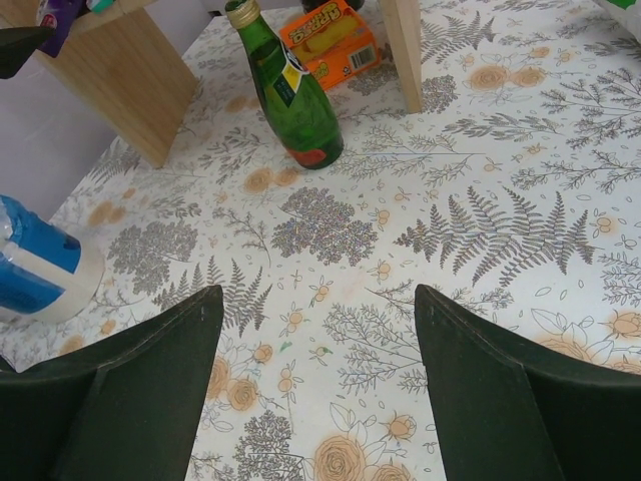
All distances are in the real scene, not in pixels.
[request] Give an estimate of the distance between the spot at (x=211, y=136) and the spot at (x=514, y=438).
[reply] 580 millimetres
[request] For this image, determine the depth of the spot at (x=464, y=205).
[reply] 361 millimetres
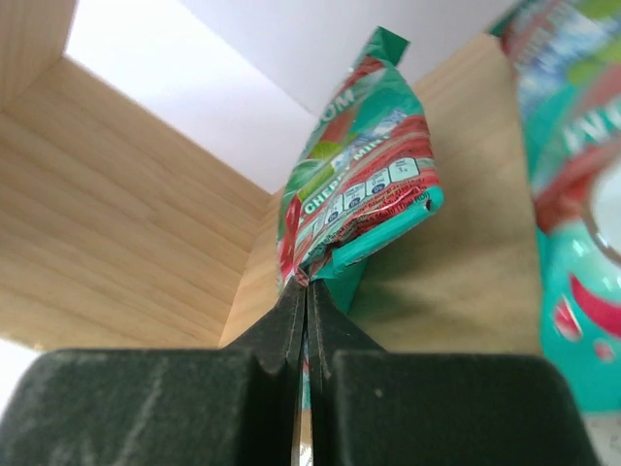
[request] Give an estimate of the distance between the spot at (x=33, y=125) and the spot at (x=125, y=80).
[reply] 231 millimetres
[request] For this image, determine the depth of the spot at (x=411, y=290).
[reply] 156 millimetres
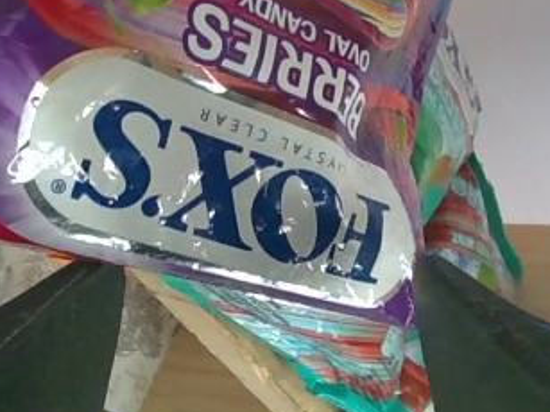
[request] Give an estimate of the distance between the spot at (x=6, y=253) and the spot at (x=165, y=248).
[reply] 283 millimetres
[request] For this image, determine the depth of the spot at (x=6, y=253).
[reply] 387 millimetres
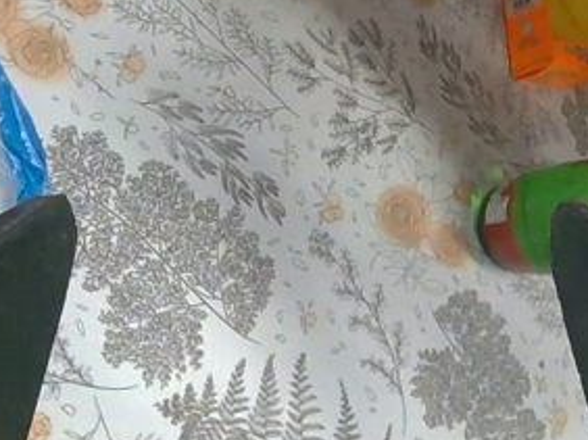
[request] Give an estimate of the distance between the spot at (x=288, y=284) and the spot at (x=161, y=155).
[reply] 104 millimetres
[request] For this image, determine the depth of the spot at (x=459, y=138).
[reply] 549 millimetres
